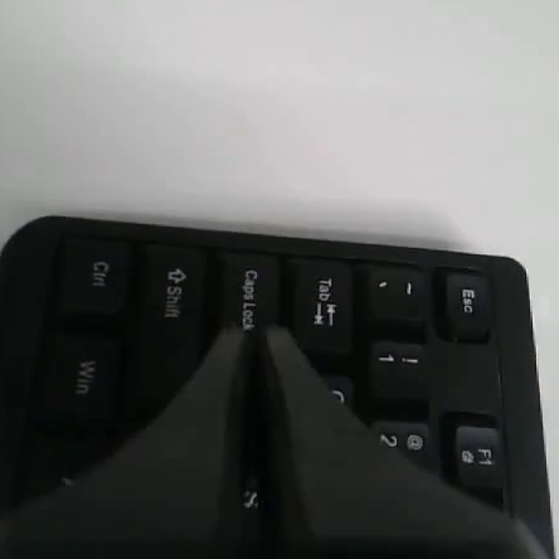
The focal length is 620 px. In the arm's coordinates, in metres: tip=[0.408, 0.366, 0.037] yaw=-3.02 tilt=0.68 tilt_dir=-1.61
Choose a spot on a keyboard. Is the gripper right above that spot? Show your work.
Keyboard: at (105, 312)
Where the gripper would land: (225, 411)
Gap right in the picture: about -0.032 m
Gap up in the picture: about 0.021 m
Picture right, in the arm's axes = (cos(yaw), sin(yaw)) = (cos(-3.02), sin(-3.02)) = (-0.993, -0.121)
Picture up, in the arm's axes = (-sin(yaw), cos(yaw)) = (0.121, -0.993)
Move = gap right * picture right + gap up * picture up = -0.032 * (-0.993, -0.121) + 0.021 * (0.121, -0.993) = (0.034, -0.017) m
New position = tip + move = (0.408, 0.366) + (0.034, -0.017) = (0.442, 0.349) m
Length of the move = sqrt(0.034^2 + (-0.017)^2) = 0.038 m
Lined up (within 0.02 m)? 0.038 >= 0.02, so no
